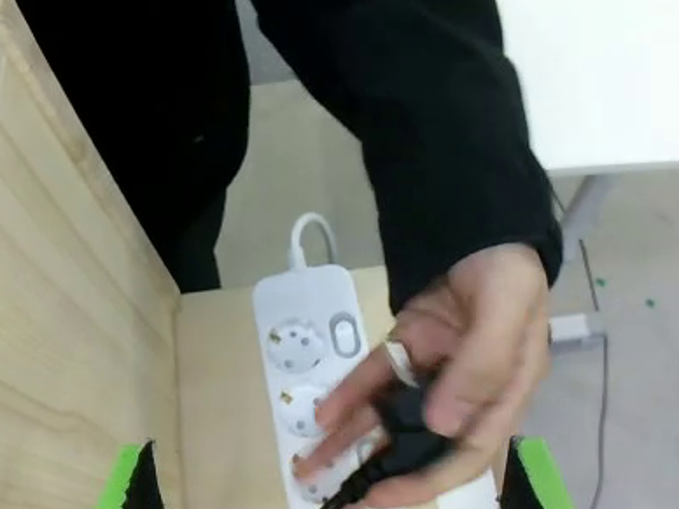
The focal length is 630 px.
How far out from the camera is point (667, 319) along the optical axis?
1.448 m

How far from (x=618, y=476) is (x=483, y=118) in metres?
1.286

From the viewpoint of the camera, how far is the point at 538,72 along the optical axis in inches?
25.28

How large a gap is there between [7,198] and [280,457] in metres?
0.236

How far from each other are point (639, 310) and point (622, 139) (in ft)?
3.301

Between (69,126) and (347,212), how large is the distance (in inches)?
53.35

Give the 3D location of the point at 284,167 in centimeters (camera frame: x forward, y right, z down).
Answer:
(167.8, -14.6, -23.4)

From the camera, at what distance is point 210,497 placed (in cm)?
39.5

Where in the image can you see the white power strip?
[326,373]

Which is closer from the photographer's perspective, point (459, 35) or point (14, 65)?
point (14, 65)

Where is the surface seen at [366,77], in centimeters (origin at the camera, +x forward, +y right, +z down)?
(29.1, 1.3, -8.3)

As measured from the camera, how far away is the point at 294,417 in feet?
1.247

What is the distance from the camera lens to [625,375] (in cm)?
138.6

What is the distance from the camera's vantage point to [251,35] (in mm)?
1911

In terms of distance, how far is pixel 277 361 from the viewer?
398 millimetres

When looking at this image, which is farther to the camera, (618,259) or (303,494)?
(618,259)

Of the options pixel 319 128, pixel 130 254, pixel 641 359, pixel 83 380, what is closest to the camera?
pixel 83 380

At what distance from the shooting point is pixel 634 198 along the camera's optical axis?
5.268ft
